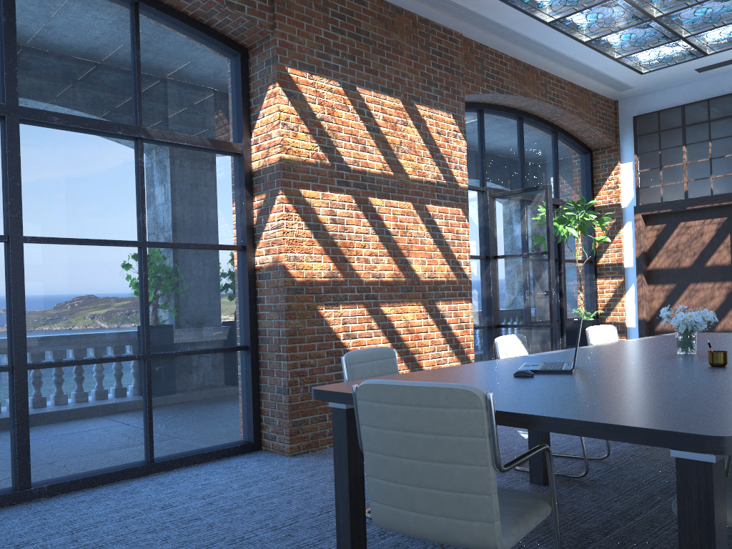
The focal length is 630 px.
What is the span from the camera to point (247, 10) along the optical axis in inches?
192

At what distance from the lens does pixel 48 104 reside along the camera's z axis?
4.29 meters

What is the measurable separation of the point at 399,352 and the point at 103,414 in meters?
2.60

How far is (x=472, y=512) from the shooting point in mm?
2090

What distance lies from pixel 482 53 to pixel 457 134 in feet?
3.67

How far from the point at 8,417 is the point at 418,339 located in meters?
3.46

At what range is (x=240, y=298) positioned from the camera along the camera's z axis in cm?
528

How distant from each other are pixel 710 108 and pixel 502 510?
783 cm

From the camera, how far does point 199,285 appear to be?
5028 millimetres

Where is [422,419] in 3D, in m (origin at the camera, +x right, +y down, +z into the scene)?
(0.19, 0.40, 2.13)

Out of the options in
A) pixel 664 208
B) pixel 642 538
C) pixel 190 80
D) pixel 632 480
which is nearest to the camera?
pixel 642 538

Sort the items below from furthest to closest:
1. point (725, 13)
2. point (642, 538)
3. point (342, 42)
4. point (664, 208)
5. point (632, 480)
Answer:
1. point (664, 208)
2. point (725, 13)
3. point (342, 42)
4. point (632, 480)
5. point (642, 538)

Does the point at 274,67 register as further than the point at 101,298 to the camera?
Yes

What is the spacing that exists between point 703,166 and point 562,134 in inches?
73.3

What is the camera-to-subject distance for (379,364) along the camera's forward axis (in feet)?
12.6

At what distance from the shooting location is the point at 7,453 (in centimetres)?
406

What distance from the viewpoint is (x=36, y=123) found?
13.9 ft

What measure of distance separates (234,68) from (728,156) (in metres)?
6.39

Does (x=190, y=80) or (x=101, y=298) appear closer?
(x=101, y=298)

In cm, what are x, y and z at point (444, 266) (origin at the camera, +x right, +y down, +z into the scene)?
(79, -34, 637)

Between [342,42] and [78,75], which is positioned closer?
[78,75]

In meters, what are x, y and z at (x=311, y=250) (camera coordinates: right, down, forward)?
(-0.45, -0.40, 5.20)

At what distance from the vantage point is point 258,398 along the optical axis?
5.28 metres
